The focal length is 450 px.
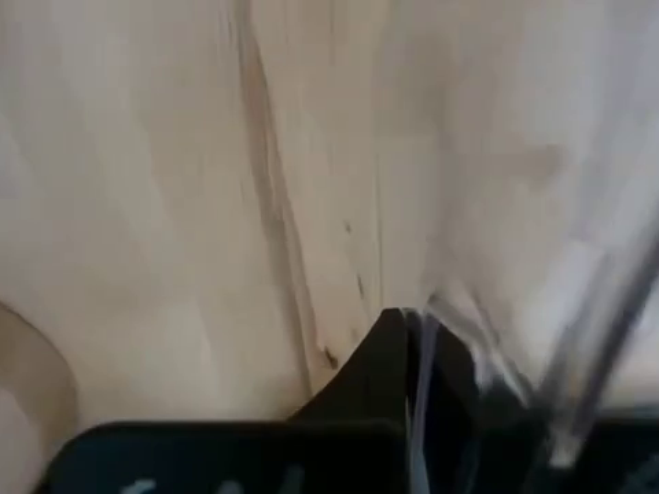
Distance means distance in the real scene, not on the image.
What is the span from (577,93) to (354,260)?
4.10 inches

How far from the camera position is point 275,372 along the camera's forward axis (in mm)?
220

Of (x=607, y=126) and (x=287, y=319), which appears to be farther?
(x=287, y=319)

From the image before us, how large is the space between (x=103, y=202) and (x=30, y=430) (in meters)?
0.11

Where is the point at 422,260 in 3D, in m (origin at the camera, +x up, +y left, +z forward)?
(-0.006, -0.040, 0.187)

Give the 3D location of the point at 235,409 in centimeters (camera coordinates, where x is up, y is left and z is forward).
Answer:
(-8.4, 4.8, 23.3)

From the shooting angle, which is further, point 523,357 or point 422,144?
point 523,357

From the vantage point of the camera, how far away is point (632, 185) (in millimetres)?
170

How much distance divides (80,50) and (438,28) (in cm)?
11.3

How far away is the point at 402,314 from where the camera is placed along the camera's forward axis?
10.0 cm

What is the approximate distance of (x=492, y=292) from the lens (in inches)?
7.78

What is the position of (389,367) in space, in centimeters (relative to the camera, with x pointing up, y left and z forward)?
(-2.0, -1.0, 7.3)

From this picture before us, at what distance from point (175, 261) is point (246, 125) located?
66 mm

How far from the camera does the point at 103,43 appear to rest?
0.14 metres

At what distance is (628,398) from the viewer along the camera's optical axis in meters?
0.24

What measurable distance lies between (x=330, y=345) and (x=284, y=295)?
35 mm

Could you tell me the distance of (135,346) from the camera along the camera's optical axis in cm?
21.0

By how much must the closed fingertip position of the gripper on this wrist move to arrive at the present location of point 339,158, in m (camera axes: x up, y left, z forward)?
(0.051, 0.016, 0.055)

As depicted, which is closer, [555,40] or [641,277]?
[555,40]

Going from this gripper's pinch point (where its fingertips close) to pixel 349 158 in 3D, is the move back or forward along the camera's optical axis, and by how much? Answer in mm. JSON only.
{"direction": "forward", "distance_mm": 55}

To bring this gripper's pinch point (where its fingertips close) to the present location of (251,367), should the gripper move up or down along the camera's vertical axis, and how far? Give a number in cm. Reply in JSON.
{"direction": "down", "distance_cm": 3.9}

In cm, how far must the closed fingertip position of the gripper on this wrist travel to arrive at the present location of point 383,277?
8.4

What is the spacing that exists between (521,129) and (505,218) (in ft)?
0.12

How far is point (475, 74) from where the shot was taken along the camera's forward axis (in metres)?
0.15

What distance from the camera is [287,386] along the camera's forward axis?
0.739ft
